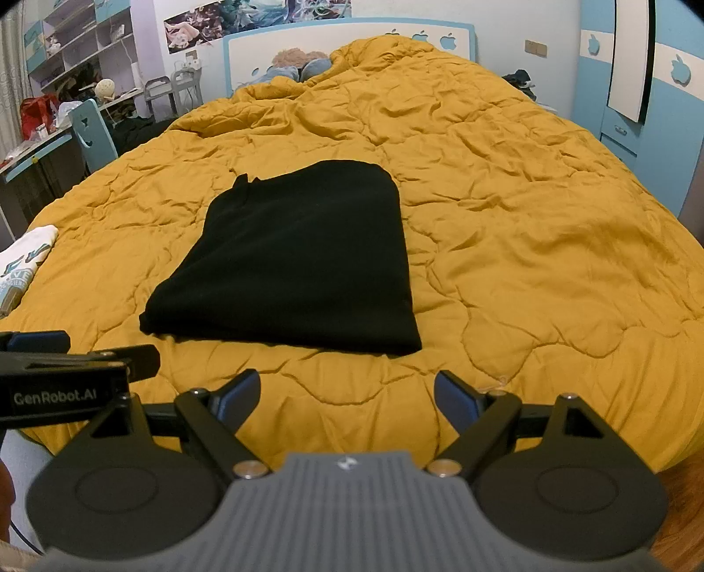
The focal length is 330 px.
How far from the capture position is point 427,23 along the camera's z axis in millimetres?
1431

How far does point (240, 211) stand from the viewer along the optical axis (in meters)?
0.376

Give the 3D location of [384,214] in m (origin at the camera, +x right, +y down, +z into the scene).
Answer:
(0.040, -0.092, 0.356)

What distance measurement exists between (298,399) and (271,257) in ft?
0.452

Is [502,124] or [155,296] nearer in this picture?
[155,296]

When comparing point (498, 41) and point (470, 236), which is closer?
point (470, 236)

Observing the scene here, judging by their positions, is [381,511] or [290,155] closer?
[381,511]

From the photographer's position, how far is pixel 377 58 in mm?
1038

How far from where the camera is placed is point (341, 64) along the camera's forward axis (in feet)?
3.646

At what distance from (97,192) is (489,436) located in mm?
924

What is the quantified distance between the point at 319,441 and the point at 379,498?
6.39 inches

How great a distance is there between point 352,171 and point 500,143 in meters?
0.342

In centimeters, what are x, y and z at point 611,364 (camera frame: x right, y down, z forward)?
(21.3, 5.3, 20.0)

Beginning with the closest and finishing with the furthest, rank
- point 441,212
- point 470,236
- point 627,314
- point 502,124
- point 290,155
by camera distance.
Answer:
point 627,314, point 470,236, point 441,212, point 502,124, point 290,155

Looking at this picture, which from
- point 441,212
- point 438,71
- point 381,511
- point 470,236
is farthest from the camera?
point 438,71

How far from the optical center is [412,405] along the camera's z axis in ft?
0.685

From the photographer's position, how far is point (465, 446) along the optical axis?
0.064 metres

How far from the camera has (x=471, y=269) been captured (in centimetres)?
32.5

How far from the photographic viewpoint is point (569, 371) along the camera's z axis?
0.199 meters

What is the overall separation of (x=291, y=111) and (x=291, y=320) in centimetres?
83.7

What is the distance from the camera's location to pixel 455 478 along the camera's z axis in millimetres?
52

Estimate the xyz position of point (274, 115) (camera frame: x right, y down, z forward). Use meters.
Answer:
(-0.224, -0.549, 0.870)

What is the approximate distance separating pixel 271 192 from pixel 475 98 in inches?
23.97
